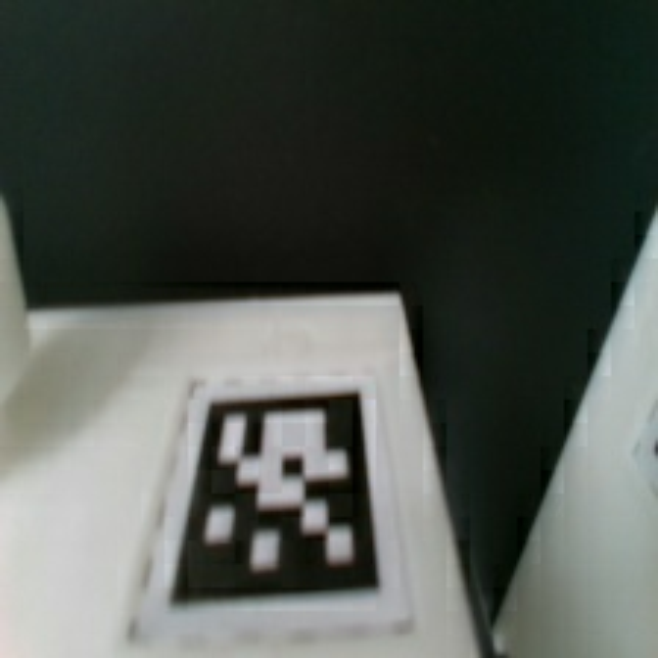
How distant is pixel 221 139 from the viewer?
78mm

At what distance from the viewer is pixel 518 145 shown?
7.9 cm

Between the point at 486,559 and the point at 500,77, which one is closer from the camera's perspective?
the point at 500,77

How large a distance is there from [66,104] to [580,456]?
9.8cm

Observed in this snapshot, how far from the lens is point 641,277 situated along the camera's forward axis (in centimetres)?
8.1

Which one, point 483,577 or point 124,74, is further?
point 483,577

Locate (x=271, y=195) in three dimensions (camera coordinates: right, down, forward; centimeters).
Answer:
(-1.1, -1.3, 8.1)

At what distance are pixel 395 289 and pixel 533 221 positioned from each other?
2.5 cm

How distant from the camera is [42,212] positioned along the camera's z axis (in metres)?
0.081

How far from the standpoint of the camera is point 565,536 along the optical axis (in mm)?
89

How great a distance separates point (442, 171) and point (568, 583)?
49 millimetres

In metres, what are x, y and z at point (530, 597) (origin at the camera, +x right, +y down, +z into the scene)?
(0.040, 0.032, 0.095)

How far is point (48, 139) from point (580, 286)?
0.308 feet

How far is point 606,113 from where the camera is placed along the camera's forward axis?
3.05 inches

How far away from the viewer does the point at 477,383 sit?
0.090 metres

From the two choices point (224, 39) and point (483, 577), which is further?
point (483, 577)

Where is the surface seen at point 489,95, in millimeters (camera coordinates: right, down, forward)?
(26, -21, 77)

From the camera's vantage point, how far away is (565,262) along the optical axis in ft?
0.275

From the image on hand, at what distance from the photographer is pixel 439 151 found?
7.9 centimetres

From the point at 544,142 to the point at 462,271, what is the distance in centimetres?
1.8
